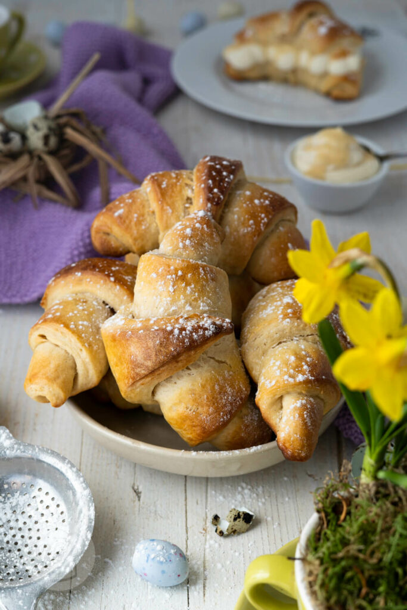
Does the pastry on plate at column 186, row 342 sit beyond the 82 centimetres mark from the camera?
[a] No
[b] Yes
a

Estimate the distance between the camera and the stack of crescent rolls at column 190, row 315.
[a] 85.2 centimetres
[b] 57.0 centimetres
b

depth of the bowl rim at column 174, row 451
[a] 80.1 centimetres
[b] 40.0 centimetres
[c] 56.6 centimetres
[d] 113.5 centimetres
c

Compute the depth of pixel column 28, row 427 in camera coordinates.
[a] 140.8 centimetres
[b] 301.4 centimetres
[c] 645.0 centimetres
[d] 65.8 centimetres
d

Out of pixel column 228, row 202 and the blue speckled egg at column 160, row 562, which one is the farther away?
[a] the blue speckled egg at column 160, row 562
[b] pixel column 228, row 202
b

